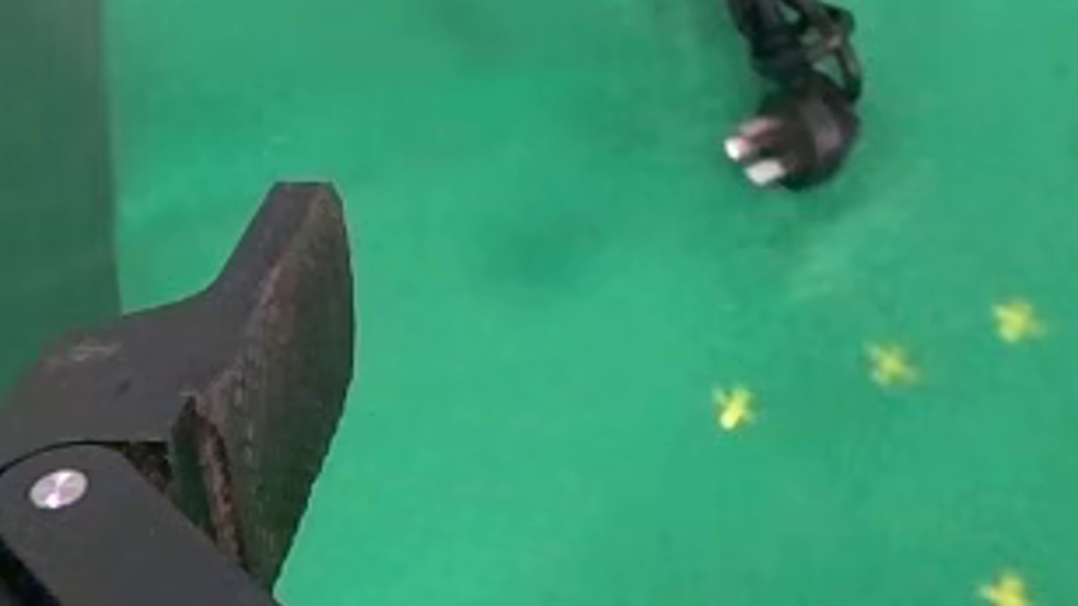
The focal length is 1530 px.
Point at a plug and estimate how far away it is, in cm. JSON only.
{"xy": [796, 138], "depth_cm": 51.5}
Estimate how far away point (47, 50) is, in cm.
150.0
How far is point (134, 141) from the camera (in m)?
0.55
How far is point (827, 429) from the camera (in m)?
0.47
